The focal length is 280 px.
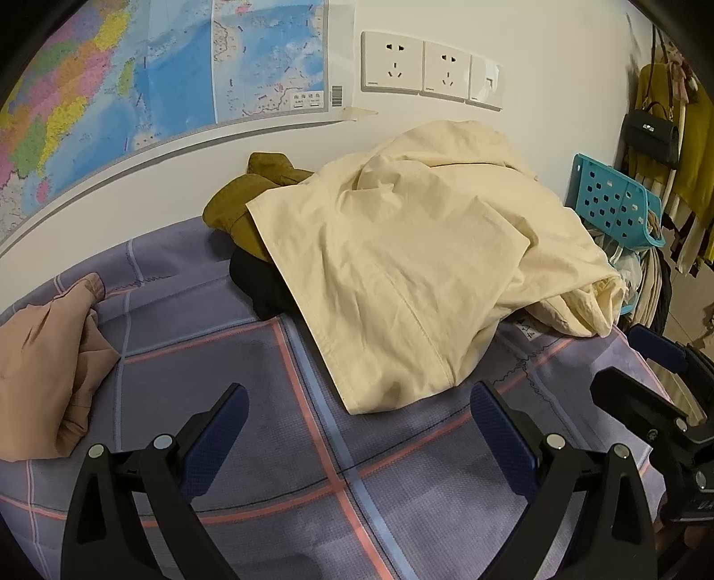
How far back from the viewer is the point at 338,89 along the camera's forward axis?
0.856ft

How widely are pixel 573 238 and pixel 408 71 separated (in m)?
0.29

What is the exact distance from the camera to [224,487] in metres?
0.13

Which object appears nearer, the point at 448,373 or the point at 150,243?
the point at 448,373

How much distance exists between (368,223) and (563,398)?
0.710 feet

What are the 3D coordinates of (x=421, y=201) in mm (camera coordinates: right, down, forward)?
(53, -84, 211)

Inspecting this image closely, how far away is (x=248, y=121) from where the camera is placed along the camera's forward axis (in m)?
0.25

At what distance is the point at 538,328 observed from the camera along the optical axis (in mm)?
220

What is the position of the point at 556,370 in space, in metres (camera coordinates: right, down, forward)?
(0.172, 0.057, 0.188)

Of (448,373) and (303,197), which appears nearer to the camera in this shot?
(448,373)

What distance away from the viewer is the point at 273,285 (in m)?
0.21

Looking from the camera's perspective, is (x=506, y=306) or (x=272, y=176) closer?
(x=506, y=306)

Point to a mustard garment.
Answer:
(241, 201)

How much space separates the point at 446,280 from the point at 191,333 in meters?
0.22

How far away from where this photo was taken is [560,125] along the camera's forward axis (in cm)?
36.8

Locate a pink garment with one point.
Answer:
(40,375)

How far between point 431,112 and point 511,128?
0.576 feet

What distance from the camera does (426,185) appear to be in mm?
210

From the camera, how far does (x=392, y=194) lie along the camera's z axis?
21.8cm
